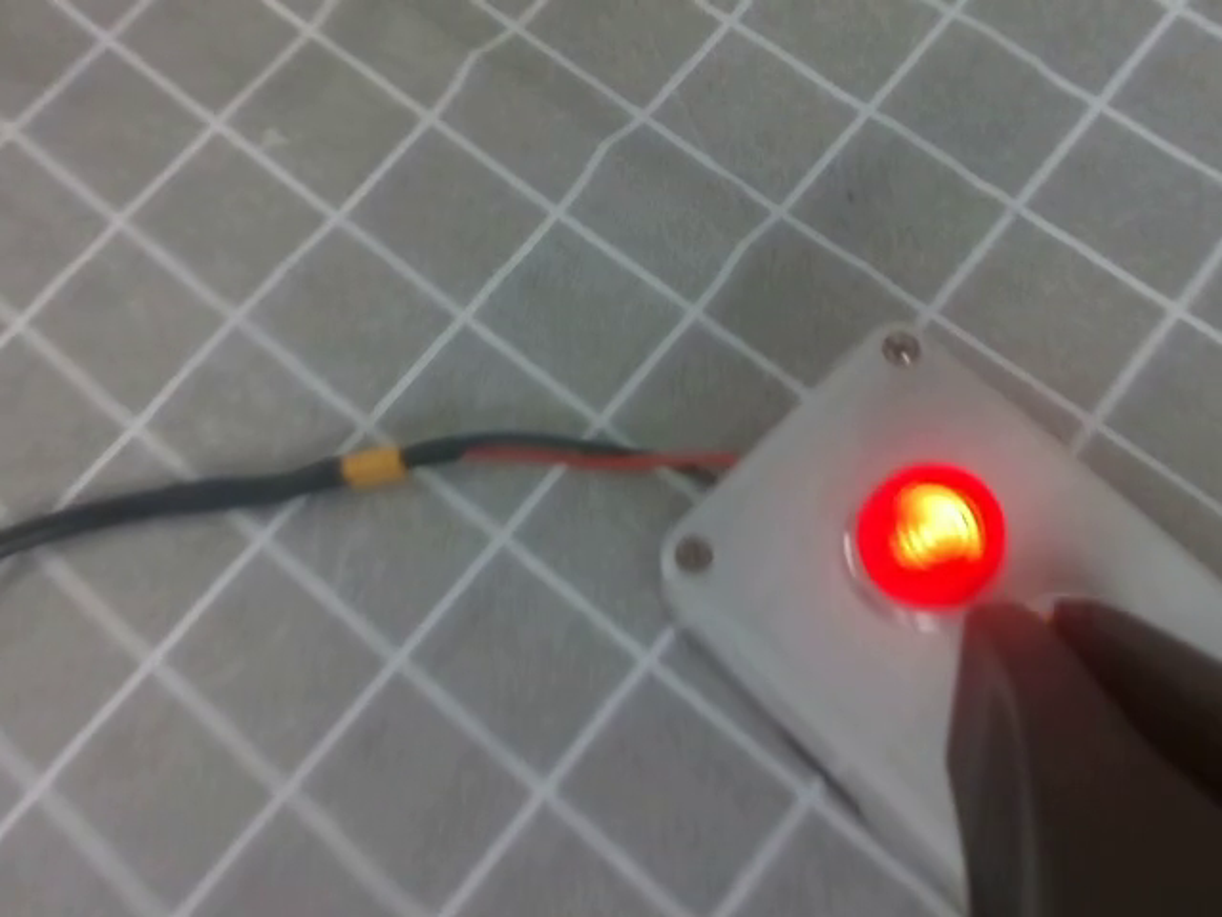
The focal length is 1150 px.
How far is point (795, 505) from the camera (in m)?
0.229
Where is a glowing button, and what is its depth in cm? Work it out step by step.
Position in the image: (927, 537)
Endpoints: (875, 587), (989, 489)
Apparent span = √((989 - 875)² + (587 - 489)²) = 150 px
Real span ≈ 2.8 cm
Distance = focal length × real span / apparent span = 1150 × 2.8 / 150 = 21.5 cm
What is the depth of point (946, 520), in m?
0.210
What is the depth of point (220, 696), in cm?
29.3
